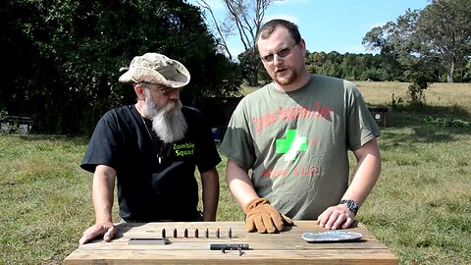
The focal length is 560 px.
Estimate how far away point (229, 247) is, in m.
2.371
